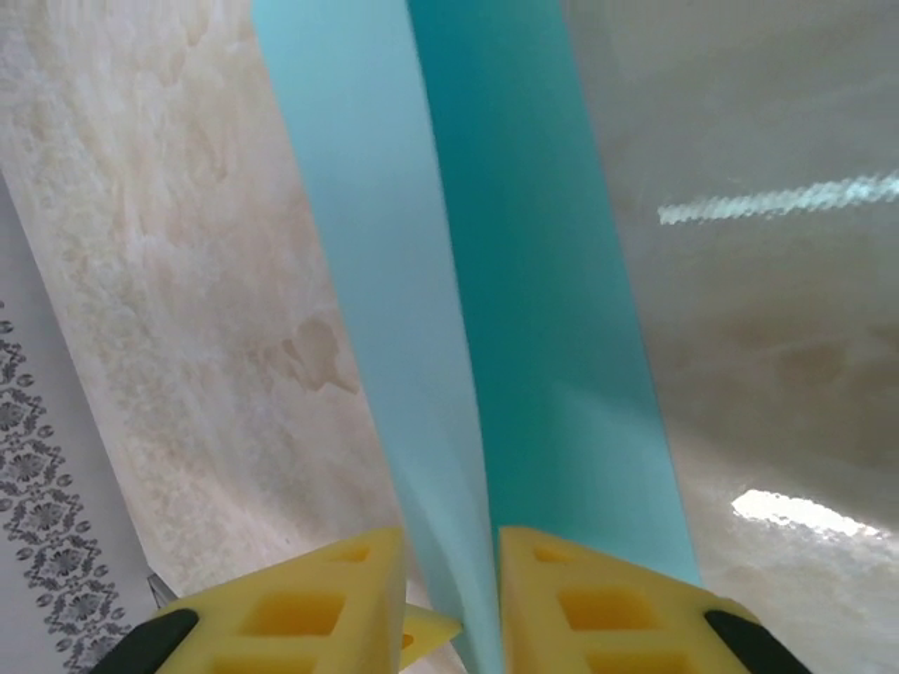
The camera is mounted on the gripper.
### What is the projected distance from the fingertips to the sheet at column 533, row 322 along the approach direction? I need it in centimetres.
4.3 cm

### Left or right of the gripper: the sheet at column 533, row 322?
Right

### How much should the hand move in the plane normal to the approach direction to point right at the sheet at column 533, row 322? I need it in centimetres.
Right by 1.8 cm / up by 2.3 cm

